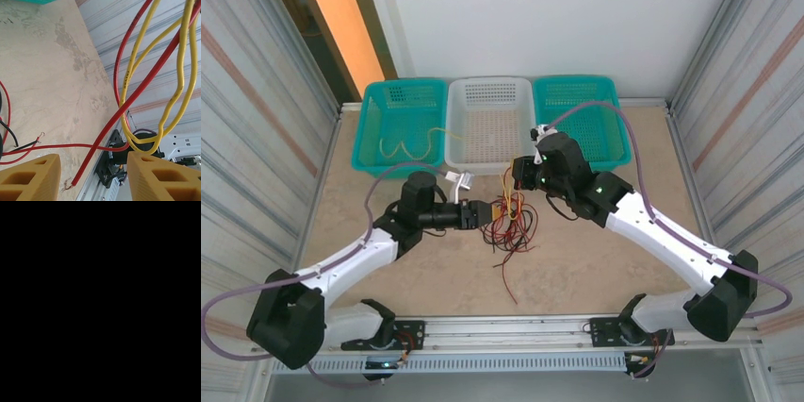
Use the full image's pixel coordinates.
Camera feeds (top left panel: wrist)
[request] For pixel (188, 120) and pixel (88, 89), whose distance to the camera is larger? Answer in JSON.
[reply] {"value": "pixel (188, 120)"}
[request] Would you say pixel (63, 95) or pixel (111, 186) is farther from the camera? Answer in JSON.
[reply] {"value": "pixel (111, 186)"}
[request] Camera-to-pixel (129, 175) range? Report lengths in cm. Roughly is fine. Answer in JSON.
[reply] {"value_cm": 9}
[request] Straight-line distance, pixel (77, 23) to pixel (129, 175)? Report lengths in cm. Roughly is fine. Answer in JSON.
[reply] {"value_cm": 58}
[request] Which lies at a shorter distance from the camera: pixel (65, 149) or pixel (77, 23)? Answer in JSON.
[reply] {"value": "pixel (65, 149)"}
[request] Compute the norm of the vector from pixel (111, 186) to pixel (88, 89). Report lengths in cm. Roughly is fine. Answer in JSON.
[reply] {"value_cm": 29}
